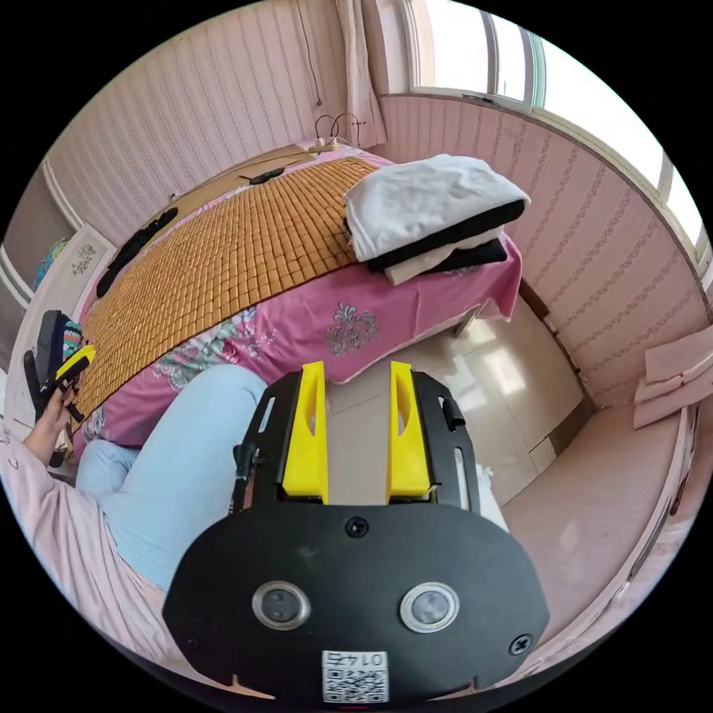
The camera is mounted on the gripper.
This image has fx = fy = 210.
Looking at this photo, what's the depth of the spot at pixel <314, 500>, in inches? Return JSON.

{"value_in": 2.3}

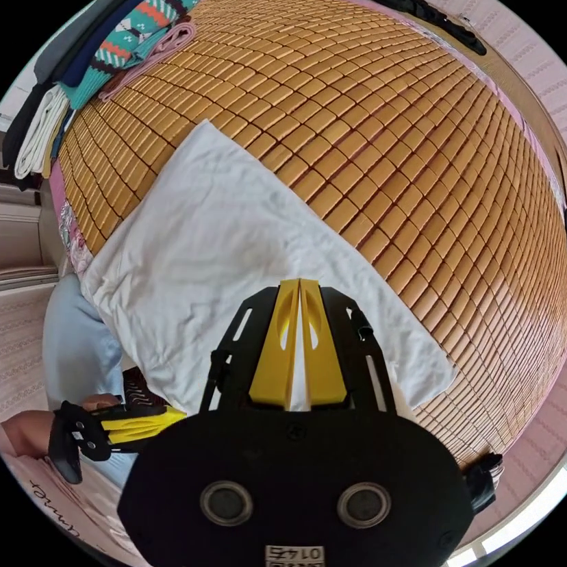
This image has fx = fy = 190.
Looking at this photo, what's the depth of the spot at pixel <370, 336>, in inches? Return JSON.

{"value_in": 3.0}

